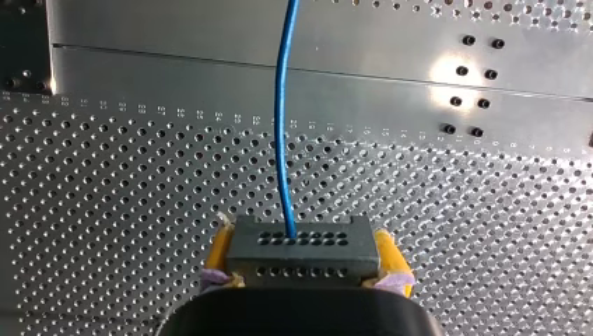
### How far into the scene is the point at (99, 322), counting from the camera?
about 52.4 centimeters

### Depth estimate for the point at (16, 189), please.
about 47.1 centimeters

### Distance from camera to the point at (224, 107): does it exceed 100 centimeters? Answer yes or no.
no

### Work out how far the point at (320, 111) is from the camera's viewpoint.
about 44.5 centimeters

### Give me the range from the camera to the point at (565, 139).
about 45.6 centimeters

